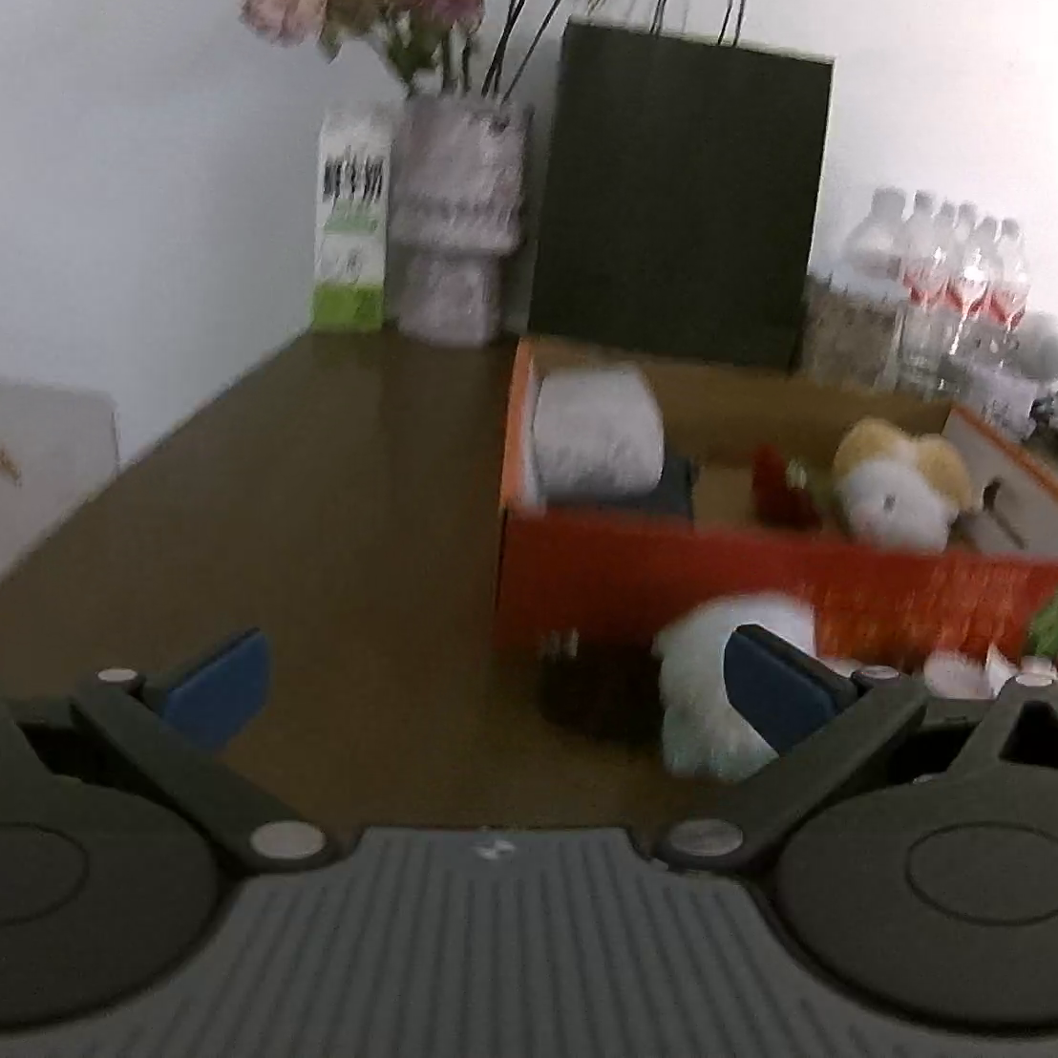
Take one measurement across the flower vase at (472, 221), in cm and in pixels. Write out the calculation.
Physical size ≈ 12.3 cm
Edge pixels: (391, 215), (519, 225)
Size in the image = √((519 - 391)² + (225 - 215)²) = 128 px
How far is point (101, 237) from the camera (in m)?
0.806
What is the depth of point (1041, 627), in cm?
26.9
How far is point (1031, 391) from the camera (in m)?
0.602
